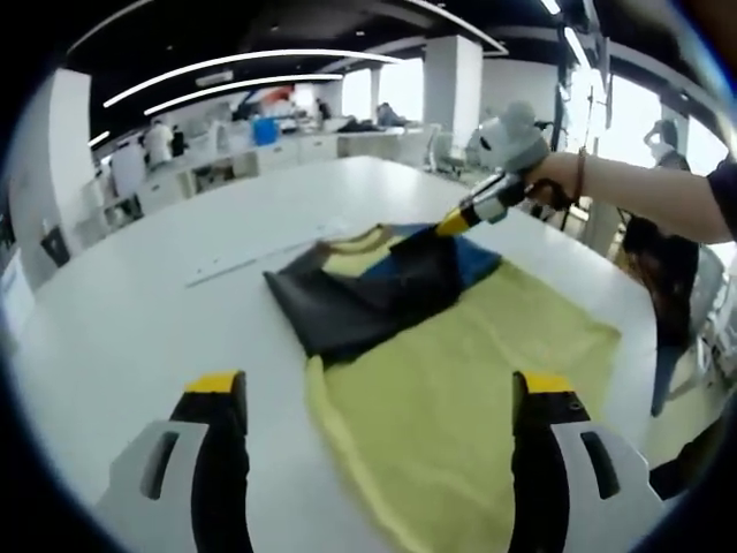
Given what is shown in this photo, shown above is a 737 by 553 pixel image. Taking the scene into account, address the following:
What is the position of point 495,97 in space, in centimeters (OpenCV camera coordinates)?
(213.7, -313.8, 320.6)

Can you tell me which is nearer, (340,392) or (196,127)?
(340,392)

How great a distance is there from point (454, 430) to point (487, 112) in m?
4.875

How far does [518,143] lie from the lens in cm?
20.2

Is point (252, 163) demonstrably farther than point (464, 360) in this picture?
Yes

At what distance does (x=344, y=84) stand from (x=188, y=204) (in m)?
6.439

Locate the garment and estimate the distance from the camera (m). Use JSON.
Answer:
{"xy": [380, 288], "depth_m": 0.290}

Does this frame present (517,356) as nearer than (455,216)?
Yes

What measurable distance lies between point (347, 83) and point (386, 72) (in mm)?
1208

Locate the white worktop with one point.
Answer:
(138, 311)

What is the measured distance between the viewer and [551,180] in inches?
8.39

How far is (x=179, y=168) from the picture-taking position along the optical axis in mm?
1470

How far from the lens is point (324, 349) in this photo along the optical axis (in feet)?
0.678

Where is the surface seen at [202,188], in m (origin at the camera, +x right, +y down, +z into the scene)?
(-3.051, -1.439, 3.276)

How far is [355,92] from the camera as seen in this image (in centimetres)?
492.6

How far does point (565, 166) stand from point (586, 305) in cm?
21.7

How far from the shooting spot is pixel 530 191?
24.1 centimetres

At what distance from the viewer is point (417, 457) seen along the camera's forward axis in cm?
14.3

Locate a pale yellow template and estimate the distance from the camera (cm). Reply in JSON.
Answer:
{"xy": [461, 392], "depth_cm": 18.8}

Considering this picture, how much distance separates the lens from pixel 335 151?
2241 mm
